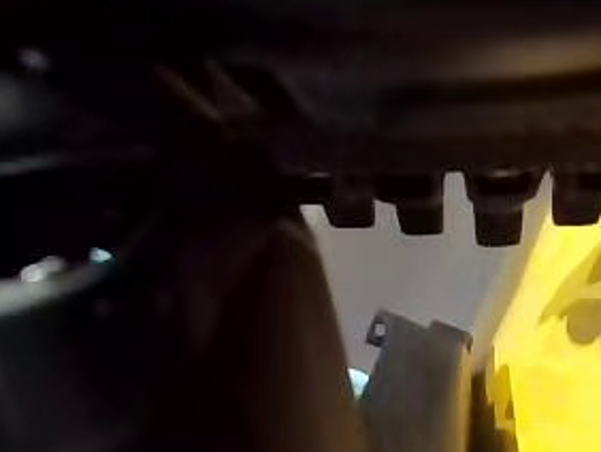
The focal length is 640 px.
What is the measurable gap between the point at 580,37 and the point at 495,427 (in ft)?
0.34

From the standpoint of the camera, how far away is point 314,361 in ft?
0.21

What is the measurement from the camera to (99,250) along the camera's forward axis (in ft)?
0.19

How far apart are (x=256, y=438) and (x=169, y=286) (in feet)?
0.05

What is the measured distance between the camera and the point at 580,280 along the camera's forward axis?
0.15 m

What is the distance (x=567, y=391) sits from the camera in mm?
136

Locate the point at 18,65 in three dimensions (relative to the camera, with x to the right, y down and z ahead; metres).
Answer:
(-0.023, -0.013, 0.060)

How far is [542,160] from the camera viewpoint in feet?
0.21

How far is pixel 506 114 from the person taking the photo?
0.06 metres

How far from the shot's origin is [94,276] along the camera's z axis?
0.05 metres

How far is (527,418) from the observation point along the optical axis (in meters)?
0.13

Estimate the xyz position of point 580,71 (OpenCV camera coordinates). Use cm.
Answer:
(2.5, -1.4, 5.5)

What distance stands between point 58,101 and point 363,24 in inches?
1.07

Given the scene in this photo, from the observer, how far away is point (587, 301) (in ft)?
0.48

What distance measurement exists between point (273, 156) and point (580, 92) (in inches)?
1.16

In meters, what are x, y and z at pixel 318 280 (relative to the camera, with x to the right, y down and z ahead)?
(0.002, 0.006, 0.068)
